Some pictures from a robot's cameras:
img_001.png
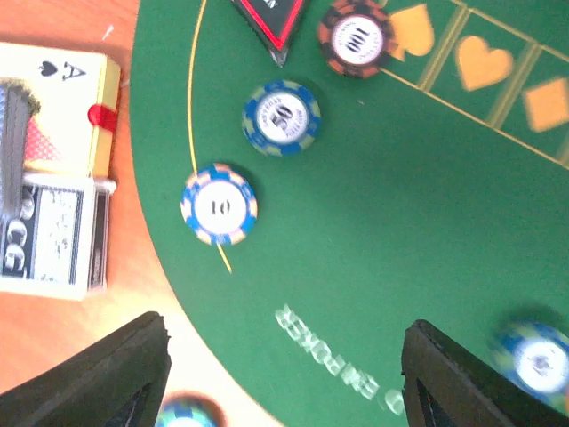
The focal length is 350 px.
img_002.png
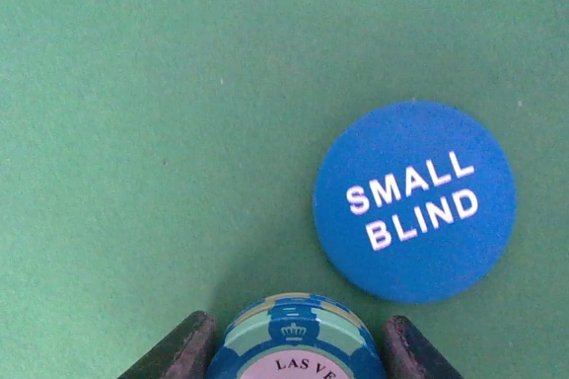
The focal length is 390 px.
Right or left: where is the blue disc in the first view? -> Right.
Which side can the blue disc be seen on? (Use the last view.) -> Right.
